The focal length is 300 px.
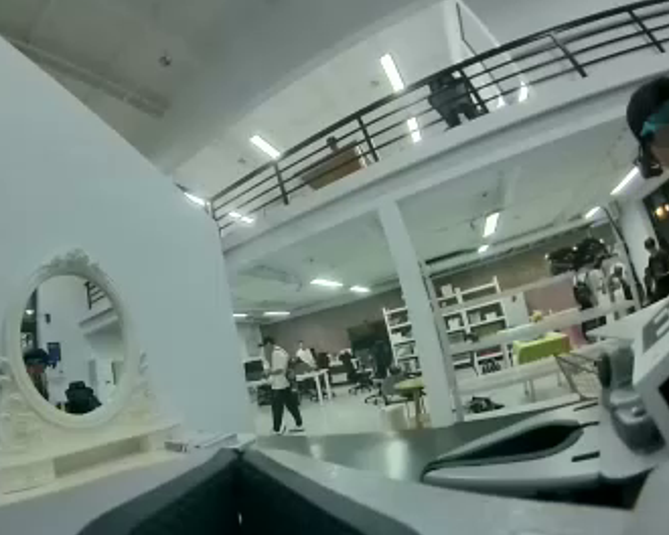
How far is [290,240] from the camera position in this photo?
3.998m

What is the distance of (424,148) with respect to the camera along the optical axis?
3295 mm

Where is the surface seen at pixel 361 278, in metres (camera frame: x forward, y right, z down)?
(6.603, 0.578, 0.229)

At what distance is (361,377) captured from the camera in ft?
18.345

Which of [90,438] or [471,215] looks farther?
[471,215]

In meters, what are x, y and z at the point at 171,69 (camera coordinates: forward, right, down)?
(3.922, -2.294, -3.185)

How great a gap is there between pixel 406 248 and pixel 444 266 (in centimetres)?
256.7

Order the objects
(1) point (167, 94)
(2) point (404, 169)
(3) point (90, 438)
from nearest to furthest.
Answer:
(3) point (90, 438)
(2) point (404, 169)
(1) point (167, 94)

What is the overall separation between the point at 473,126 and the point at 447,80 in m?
0.825

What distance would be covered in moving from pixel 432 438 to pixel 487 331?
11.662 ft

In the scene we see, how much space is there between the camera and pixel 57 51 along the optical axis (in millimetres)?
2758

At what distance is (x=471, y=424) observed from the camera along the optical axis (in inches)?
111.24

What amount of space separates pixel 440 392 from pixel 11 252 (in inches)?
138.21

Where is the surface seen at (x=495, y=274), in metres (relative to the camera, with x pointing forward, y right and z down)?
(5.968, 3.112, 0.090)

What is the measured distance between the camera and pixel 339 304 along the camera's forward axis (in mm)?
6564

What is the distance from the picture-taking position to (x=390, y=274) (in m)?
6.475

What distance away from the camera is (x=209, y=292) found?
1.731 meters

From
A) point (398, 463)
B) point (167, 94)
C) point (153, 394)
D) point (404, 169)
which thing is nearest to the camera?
point (153, 394)

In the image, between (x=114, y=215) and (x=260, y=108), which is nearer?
(x=114, y=215)

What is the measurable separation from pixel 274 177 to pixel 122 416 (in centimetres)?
391.4

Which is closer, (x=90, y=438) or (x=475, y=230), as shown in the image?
(x=90, y=438)

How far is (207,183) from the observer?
5779mm

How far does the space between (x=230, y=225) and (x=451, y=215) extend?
317.3 cm
